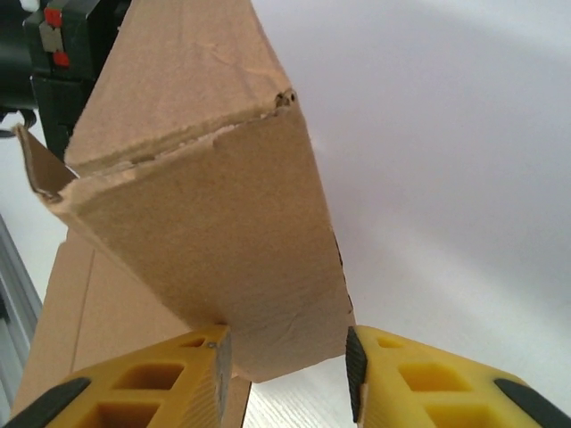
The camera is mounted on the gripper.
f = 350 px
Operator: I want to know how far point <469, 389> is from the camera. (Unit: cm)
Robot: 6.1 centimetres
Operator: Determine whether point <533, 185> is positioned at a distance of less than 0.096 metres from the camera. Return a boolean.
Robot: false
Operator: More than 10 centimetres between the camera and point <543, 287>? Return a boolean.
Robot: true
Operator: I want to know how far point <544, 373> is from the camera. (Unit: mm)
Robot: 190 millimetres
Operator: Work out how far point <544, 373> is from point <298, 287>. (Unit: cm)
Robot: 18.3 centimetres
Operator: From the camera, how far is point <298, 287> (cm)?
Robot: 9.1 centimetres
